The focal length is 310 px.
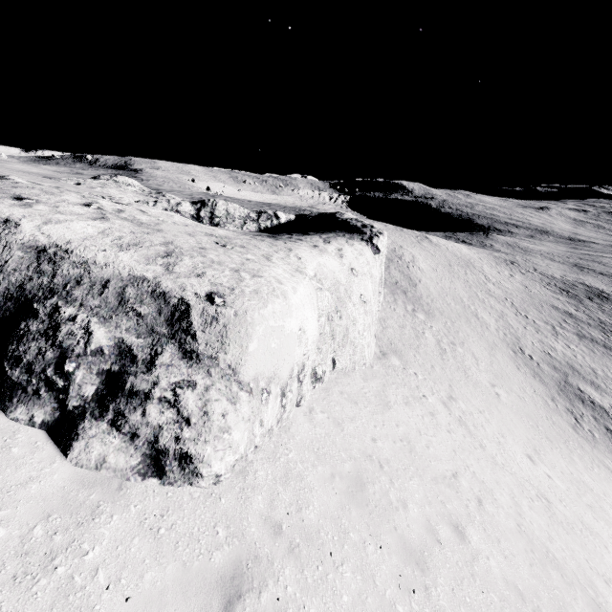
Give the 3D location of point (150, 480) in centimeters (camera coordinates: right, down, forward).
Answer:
(-273, 307, 538)

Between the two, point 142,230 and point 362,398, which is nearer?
point 142,230

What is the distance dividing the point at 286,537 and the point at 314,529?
70cm

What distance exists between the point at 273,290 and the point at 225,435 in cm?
372

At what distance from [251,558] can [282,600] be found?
0.72 m

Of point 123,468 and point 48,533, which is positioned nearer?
point 48,533

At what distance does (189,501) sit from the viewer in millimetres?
5391

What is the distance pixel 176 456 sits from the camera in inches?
221

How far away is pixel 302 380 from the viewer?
9.66 meters

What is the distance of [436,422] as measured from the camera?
14.9 metres

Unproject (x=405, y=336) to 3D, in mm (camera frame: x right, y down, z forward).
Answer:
(8414, 2536, 25766)

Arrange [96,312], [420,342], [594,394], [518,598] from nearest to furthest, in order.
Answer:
1. [96,312]
2. [518,598]
3. [420,342]
4. [594,394]

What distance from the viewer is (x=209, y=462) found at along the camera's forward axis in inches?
229

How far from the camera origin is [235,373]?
266 inches

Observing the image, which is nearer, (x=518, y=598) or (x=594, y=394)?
(x=518, y=598)

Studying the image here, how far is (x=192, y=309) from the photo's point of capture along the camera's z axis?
6.75 m

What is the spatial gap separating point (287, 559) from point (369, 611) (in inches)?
62.5

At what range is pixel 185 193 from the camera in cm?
7406

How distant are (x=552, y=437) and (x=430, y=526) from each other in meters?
21.4

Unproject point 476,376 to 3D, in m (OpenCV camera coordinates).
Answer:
(14.22, 5.86, 25.50)

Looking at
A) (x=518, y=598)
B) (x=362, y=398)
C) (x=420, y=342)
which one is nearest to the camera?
(x=518, y=598)

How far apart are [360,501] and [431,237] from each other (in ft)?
203

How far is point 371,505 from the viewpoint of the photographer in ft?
24.3
